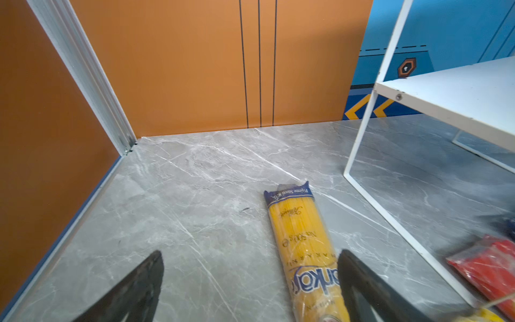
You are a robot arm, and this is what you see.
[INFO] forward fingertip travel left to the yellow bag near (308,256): 3 inches.
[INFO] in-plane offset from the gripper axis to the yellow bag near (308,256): Right 3 inches, then down 4 inches.
